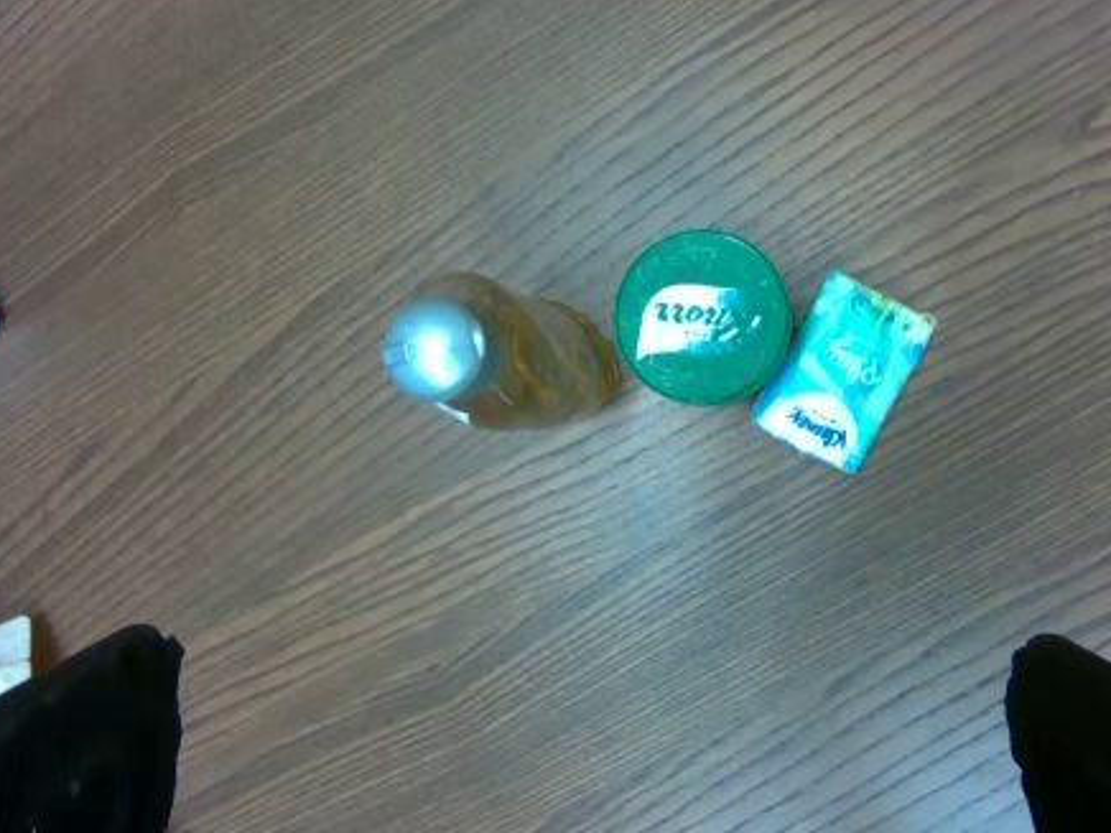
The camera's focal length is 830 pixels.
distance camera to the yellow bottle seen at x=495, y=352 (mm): 240
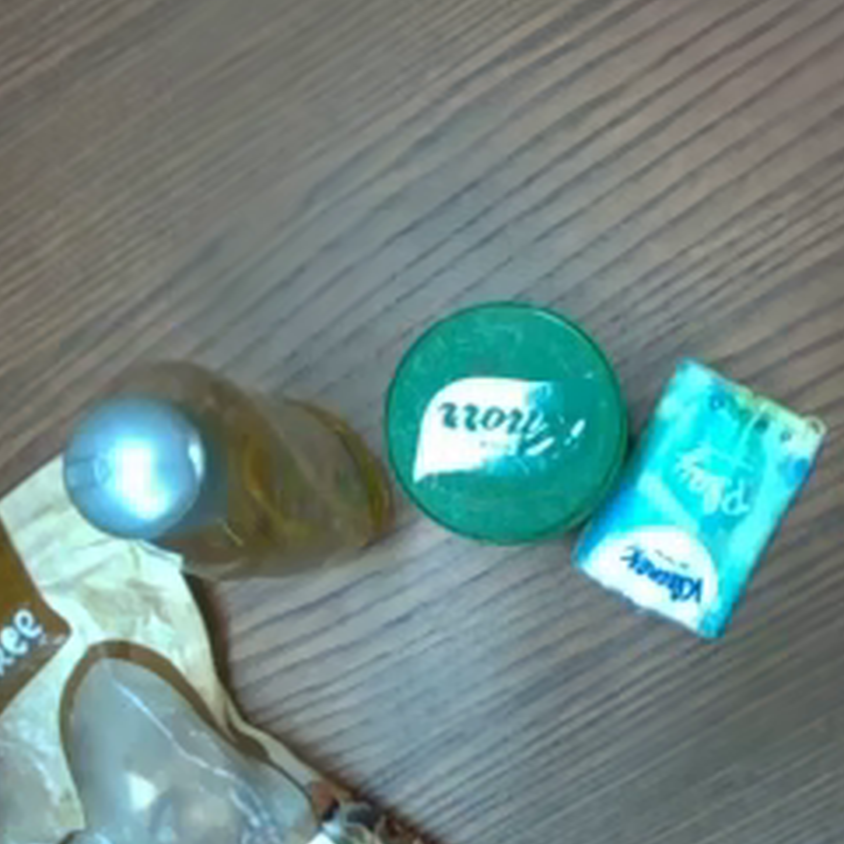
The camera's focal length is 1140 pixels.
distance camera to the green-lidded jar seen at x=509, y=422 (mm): 299
